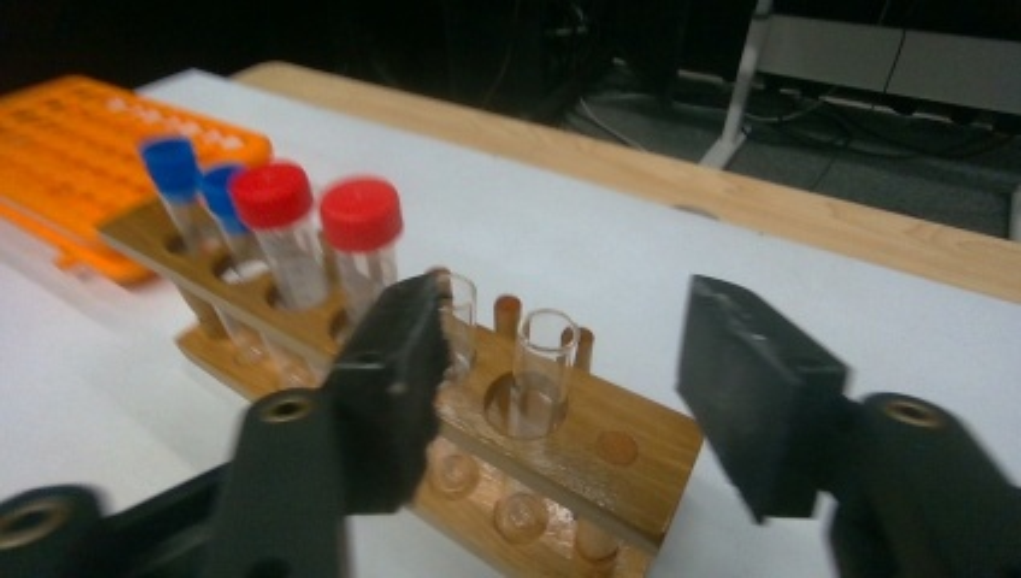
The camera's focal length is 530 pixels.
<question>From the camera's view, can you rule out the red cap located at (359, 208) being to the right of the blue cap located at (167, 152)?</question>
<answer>No.</answer>
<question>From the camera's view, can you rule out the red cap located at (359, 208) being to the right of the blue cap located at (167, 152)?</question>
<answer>No.</answer>
